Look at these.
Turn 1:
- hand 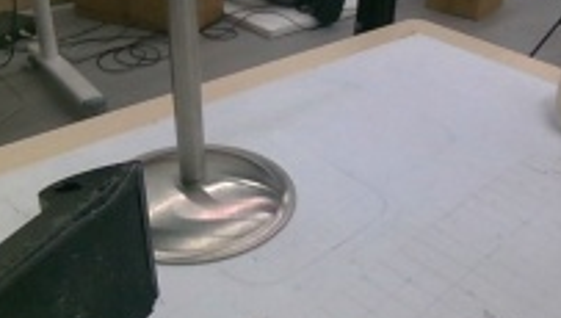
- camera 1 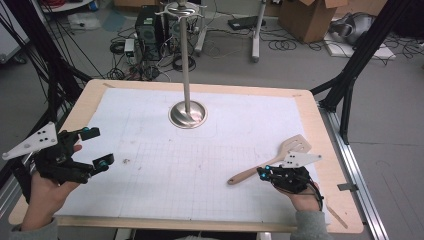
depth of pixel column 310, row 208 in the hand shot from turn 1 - 45.7cm.
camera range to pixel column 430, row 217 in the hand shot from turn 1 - 44.9cm.
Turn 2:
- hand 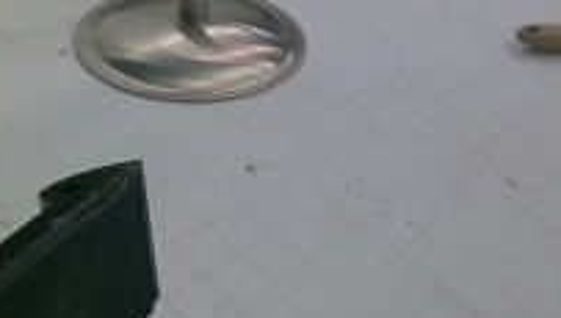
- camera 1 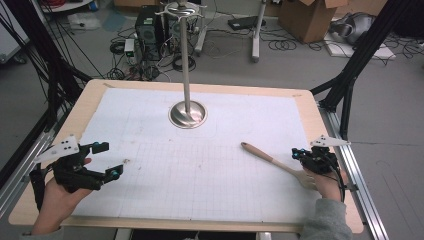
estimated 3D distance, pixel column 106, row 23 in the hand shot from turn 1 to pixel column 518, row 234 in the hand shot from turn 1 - 227.2cm.
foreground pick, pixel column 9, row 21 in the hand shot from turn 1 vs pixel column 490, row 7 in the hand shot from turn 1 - Pixel column 9, row 21 in the hand shot from turn 1.
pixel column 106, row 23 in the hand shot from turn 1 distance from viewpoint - 245.8cm.
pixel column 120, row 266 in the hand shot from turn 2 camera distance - 8.3cm.
